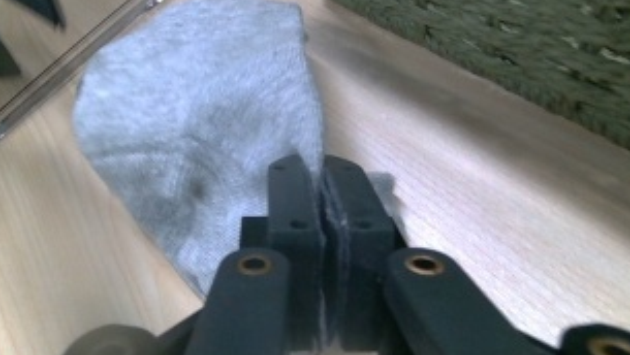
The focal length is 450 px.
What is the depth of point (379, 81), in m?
0.172
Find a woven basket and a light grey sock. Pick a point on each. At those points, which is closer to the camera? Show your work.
Woven basket: pixel (560, 5), depth ≈ 11.3 cm
Light grey sock: pixel (197, 108), depth ≈ 13.6 cm
Comparison: 11.3 < 13.6
Closer to the camera: woven basket
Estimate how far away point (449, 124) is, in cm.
15.3
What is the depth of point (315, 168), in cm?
10.5
